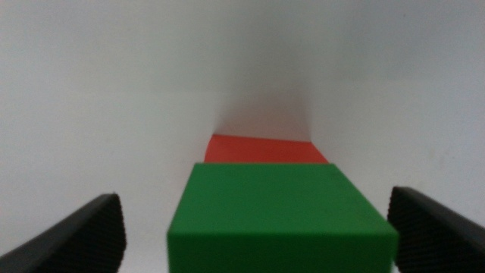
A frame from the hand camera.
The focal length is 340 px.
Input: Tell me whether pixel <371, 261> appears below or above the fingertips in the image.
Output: Pixel <371, 261> appears below the fingertips in the image.
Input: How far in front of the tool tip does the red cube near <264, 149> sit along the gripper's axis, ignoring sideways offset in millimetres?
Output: About 45 mm.
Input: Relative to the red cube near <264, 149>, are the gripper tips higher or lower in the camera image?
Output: The gripper tips are lower in the camera image.
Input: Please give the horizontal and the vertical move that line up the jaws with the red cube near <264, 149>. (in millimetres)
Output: 4 mm right and 13 mm up.
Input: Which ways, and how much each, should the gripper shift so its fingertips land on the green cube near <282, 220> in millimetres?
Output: Roughly 4 mm right, 25 mm up and 32 mm back.
